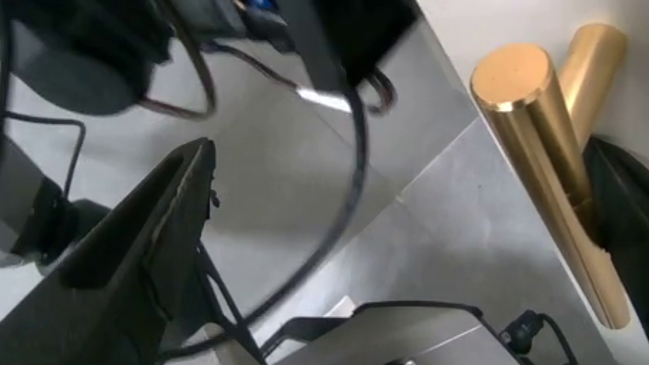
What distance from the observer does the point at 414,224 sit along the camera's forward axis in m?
0.86

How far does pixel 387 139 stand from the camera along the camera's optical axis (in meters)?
0.82

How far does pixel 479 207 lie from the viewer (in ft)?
2.61

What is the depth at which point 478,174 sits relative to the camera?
2.696 ft

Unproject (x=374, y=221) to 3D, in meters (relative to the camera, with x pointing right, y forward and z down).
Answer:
(0.100, 0.913, 0.076)

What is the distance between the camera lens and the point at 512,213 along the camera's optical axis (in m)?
0.76

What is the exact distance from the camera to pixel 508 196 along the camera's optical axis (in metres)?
0.77

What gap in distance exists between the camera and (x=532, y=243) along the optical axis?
719 millimetres

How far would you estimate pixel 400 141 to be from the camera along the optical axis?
2.693ft

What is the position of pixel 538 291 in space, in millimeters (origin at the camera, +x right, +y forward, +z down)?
(323, 684, 165)

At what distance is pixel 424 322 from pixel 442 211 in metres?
0.33

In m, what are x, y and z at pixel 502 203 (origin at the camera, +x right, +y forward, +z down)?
(0.305, 0.774, 0.035)

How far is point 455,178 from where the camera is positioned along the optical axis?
0.85 meters
